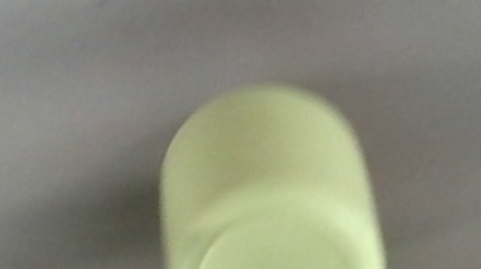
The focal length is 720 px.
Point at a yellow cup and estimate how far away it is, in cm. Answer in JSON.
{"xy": [271, 231], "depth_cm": 18.0}
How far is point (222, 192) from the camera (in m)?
0.19
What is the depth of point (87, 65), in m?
0.26
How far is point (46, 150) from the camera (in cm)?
26.3
